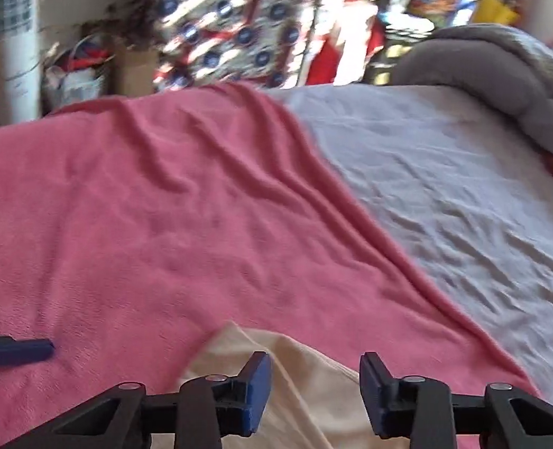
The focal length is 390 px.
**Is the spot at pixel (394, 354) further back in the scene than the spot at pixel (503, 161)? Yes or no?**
No.

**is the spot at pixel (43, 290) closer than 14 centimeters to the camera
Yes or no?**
No.

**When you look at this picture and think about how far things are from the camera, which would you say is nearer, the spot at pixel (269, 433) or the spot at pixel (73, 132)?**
The spot at pixel (269, 433).

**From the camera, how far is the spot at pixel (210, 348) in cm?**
Approx. 23.7 centimeters.

